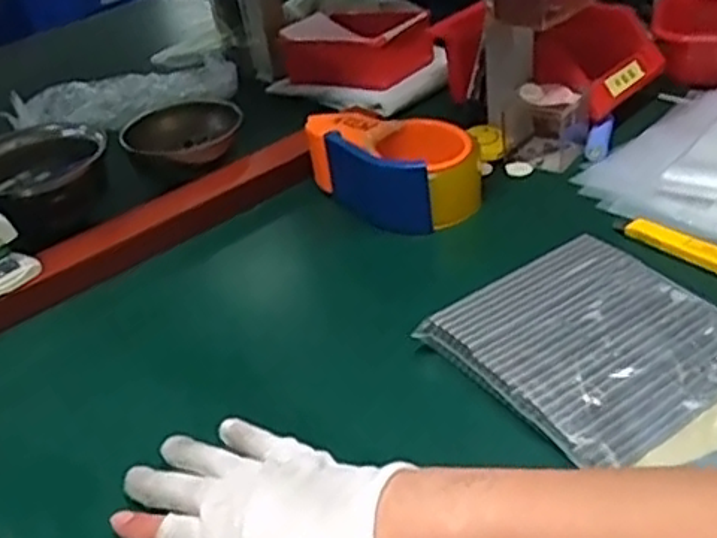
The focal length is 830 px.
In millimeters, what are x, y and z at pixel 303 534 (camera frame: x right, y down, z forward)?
(-24, 118, 370)

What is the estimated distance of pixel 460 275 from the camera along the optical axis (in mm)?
694

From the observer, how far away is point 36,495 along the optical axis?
0.47 metres

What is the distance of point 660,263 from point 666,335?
0.391ft

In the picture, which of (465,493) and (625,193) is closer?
(465,493)

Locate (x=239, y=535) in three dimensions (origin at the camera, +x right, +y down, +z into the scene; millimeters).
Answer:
(-54, 122, 382)

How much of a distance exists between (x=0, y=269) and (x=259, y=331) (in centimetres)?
19.6

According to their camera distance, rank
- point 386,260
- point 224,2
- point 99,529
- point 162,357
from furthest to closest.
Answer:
point 224,2 → point 386,260 → point 162,357 → point 99,529

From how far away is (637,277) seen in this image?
0.53 meters

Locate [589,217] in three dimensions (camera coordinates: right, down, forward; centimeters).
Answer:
(17.9, -4.0, 64.4)

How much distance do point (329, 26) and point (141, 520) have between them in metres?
0.61

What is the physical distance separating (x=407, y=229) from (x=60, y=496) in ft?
1.06

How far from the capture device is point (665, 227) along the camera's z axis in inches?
23.28

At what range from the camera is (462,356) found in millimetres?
501

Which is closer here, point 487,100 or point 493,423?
point 493,423

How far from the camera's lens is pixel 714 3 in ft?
2.93

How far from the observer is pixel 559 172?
0.69m

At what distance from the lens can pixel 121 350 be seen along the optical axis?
0.56m

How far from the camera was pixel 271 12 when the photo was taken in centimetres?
88.6

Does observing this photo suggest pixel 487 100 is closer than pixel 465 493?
No

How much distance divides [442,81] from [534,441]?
0.45 m

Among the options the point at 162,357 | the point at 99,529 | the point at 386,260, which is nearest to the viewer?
the point at 99,529

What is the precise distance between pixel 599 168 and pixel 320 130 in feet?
0.76
